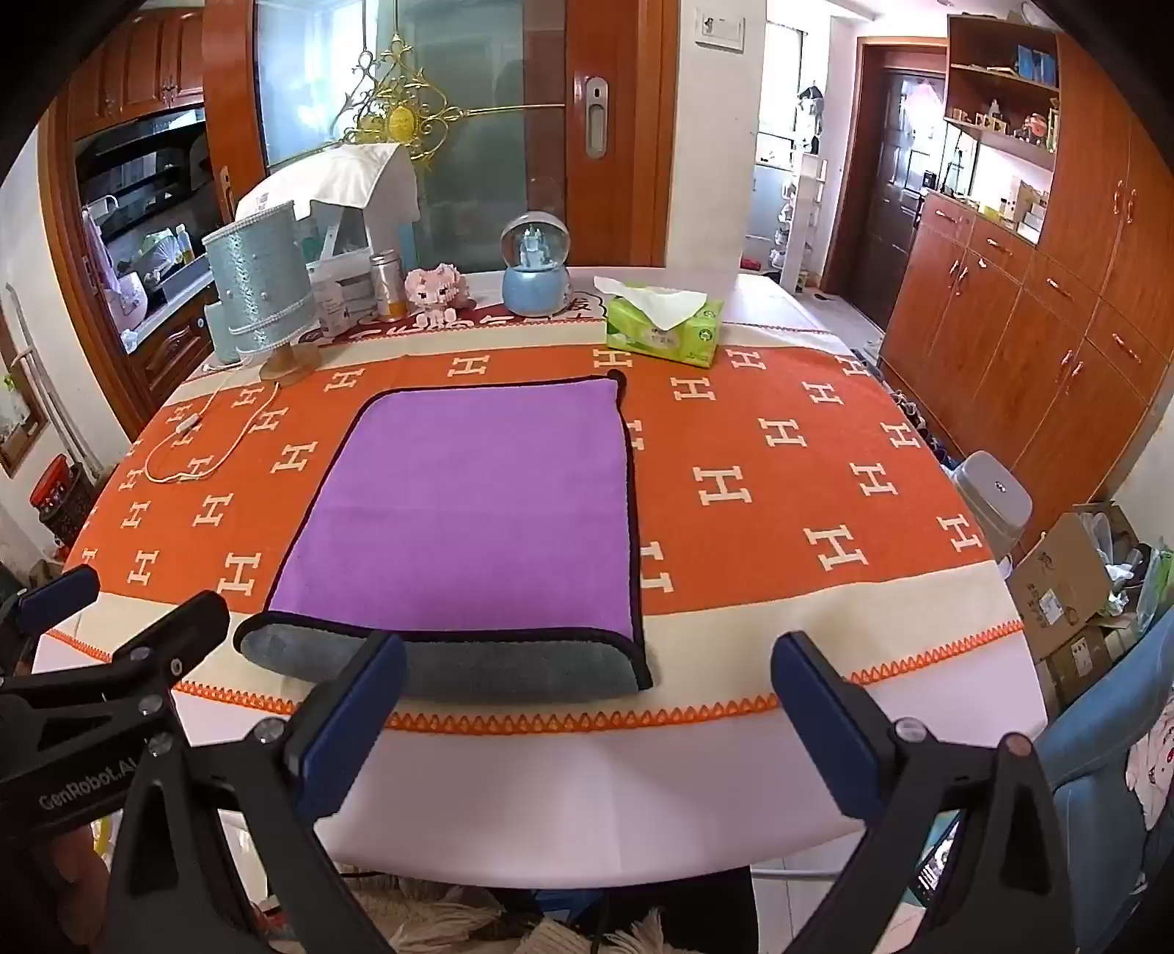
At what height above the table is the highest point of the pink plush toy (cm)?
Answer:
Its top is 7.3 cm up.
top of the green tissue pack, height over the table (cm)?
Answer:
It reaches 6.7 cm.
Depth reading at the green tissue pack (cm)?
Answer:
Close to 48.8 cm.
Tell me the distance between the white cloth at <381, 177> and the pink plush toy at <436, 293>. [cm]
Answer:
That's roughly 25.8 cm.
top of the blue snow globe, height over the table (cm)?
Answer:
Its top is 14.0 cm up.
